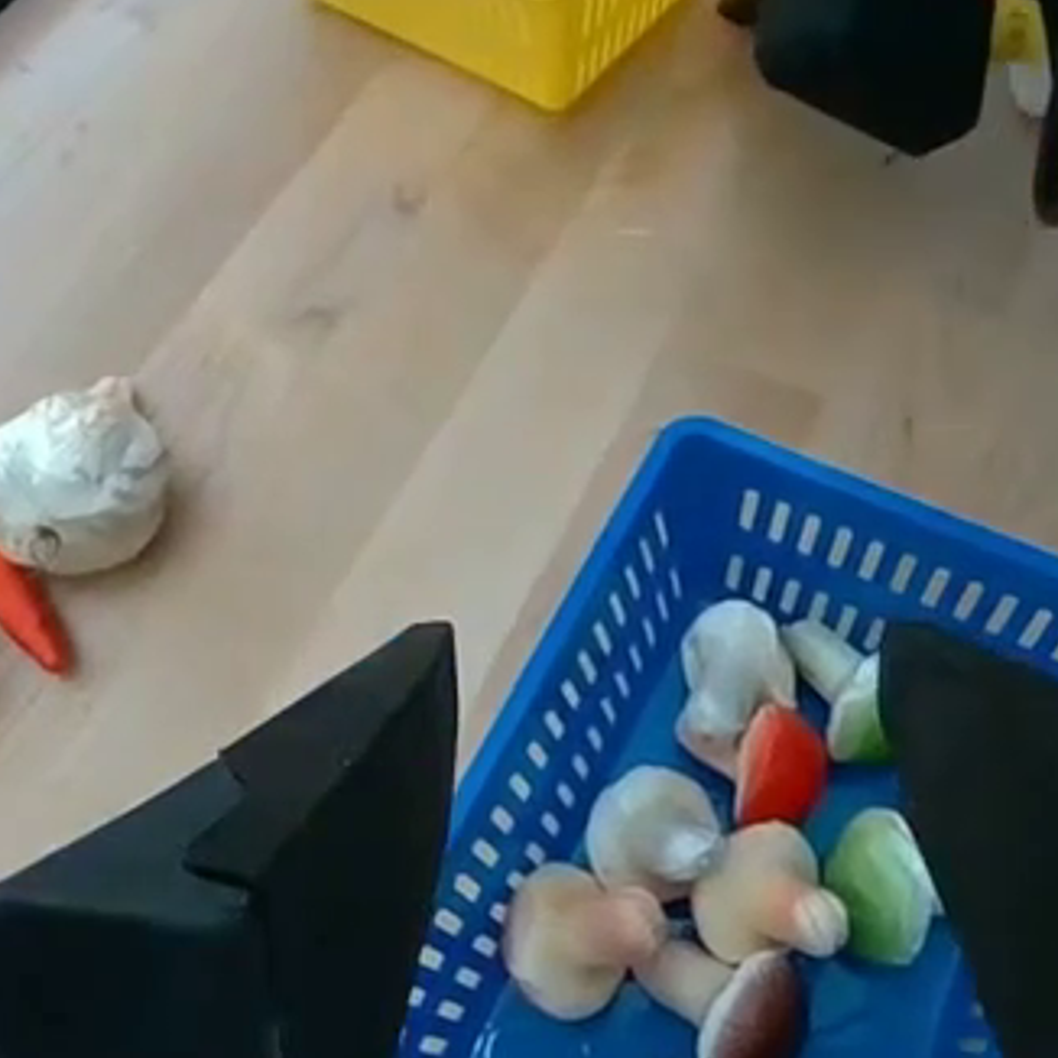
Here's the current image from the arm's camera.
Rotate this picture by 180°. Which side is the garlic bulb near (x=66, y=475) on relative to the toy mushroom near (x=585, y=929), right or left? Right
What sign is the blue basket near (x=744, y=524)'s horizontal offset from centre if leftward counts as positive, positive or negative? Negative
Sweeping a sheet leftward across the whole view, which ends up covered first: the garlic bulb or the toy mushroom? The toy mushroom
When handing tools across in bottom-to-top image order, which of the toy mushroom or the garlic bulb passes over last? The garlic bulb
